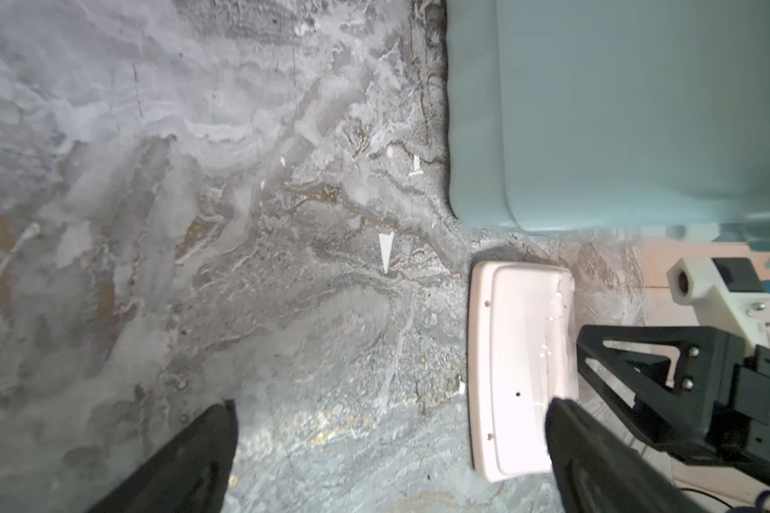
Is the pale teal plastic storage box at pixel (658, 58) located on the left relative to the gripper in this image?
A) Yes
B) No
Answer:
B
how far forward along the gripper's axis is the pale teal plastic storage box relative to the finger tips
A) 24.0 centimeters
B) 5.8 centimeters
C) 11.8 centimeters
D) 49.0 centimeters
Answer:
B
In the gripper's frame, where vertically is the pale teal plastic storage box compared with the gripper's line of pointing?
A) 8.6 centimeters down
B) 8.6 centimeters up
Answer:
B
